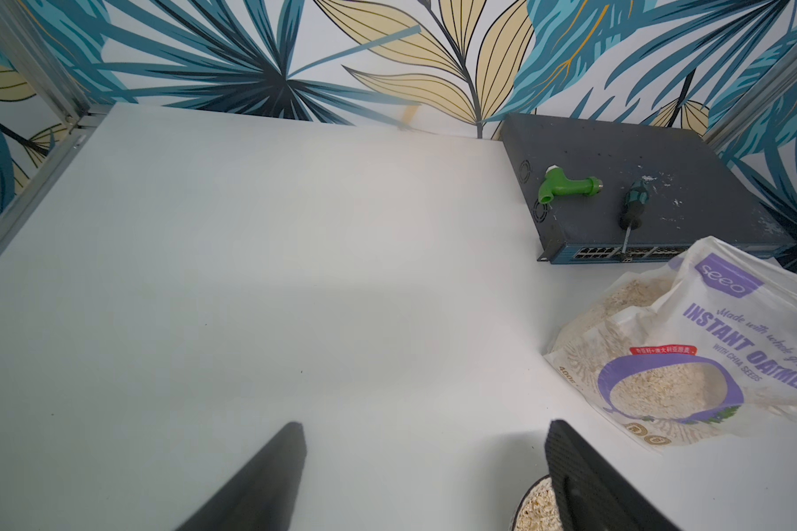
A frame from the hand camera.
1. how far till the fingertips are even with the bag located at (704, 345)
11.4 cm from the fingertips.
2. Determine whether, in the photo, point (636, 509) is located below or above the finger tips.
In the photo, point (636, 509) is below the finger tips.
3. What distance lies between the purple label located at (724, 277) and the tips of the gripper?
Looks like 24.0 cm.
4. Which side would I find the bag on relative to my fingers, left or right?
The bag? right.
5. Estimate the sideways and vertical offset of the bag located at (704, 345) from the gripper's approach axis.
It's 21.4 cm to the right and 6.7 cm down in the gripper's frame.
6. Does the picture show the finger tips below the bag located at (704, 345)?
Yes.
